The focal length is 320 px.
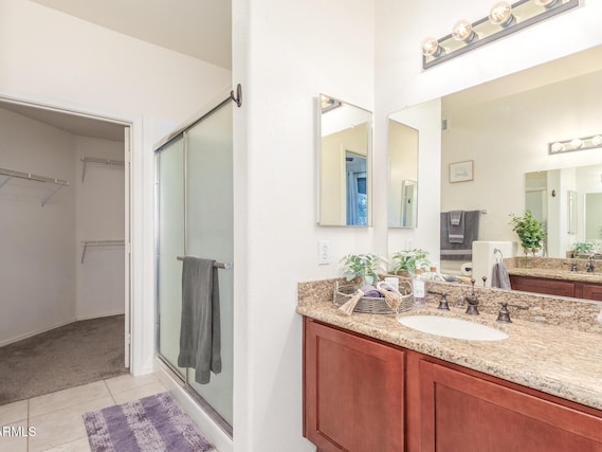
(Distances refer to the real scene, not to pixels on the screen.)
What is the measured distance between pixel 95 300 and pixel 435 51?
4752 millimetres

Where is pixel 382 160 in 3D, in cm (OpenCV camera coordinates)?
(45, -36, 178)

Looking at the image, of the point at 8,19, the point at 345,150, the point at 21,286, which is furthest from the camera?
the point at 21,286

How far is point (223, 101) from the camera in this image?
175 cm

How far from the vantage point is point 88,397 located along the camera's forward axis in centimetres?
221

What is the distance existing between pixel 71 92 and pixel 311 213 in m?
2.09

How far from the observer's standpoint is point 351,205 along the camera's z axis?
66.9 inches

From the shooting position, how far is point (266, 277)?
54.6 inches

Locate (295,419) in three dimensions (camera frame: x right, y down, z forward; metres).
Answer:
(-0.03, 0.90, 1.49)

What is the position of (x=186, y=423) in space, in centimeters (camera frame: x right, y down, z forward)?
(-68, 118, 192)

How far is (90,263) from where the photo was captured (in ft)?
14.1

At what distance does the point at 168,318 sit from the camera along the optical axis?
8.15ft

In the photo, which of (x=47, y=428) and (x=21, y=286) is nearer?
(x=47, y=428)

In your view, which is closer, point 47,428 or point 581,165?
point 581,165

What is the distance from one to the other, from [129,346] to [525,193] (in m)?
2.90

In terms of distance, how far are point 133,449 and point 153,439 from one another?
0.11 m

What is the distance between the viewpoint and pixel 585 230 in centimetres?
119

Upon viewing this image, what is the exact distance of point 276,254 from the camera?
1419 millimetres

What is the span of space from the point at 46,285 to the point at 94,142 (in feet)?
6.29

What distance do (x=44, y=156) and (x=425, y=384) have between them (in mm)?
4517

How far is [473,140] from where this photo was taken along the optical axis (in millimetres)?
1490

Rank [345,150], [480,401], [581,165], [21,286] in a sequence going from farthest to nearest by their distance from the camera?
[21,286] > [345,150] > [581,165] > [480,401]
